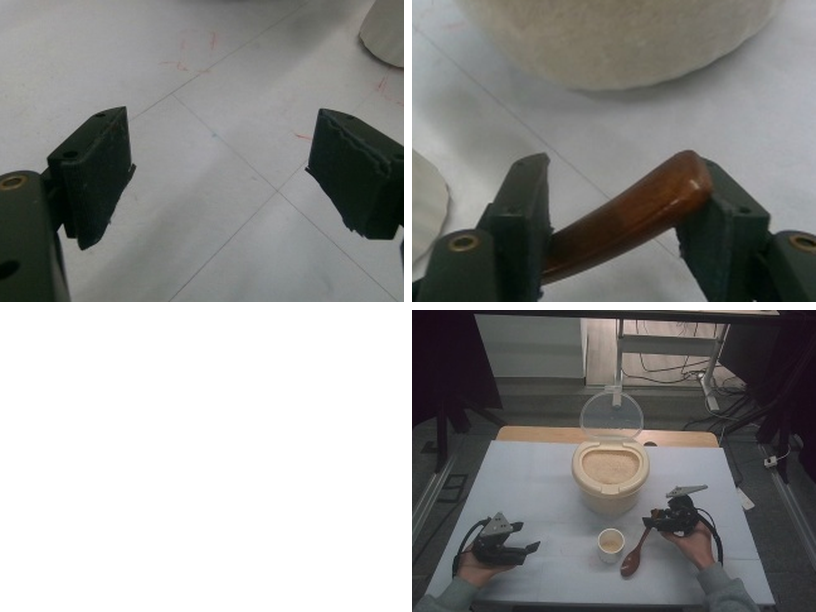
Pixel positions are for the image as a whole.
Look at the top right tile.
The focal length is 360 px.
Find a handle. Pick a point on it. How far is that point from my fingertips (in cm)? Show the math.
Where the fingertips would meet: pixel (607, 183), depth ≈ 11.2 cm
Handle: pixel (635, 208), depth ≈ 8.6 cm
Forward = object depth - fingertip depth = 8.6 - 11.2 = -2.6 cm
Right of the fingertips ≈ 0.5 cm
Down from the fingertips ≈ 0.4 cm
Distance = √(forward² + right² + down²) = √((-2.6)² + 0.5² + 0.4²) = 2.7 cm
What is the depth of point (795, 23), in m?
0.17
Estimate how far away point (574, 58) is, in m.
0.14
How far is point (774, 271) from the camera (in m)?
0.07
